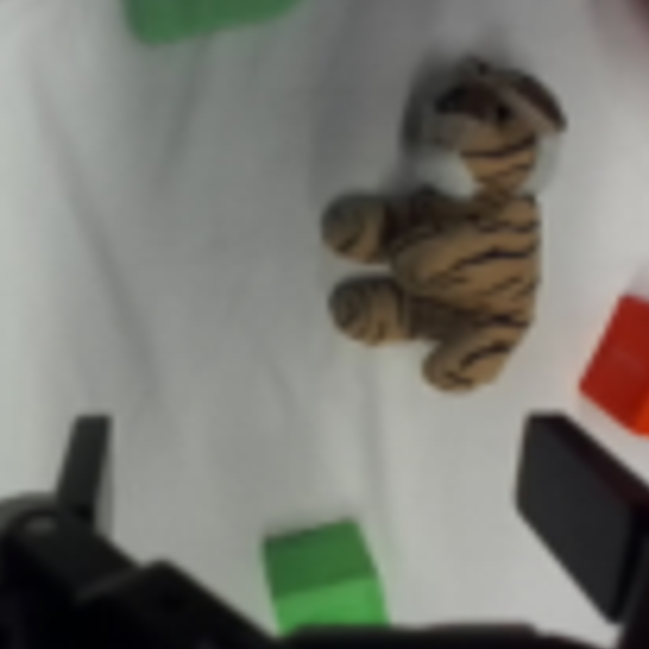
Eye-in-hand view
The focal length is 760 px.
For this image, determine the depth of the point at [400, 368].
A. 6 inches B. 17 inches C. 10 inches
B
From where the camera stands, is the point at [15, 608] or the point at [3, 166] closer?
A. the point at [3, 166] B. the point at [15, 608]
B
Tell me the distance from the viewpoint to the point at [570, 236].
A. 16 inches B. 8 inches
A
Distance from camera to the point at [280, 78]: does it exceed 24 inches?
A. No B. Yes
A
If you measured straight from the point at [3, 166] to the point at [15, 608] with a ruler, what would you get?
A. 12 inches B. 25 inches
A
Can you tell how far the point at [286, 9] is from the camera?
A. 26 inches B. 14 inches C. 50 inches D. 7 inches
B
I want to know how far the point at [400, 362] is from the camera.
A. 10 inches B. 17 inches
B
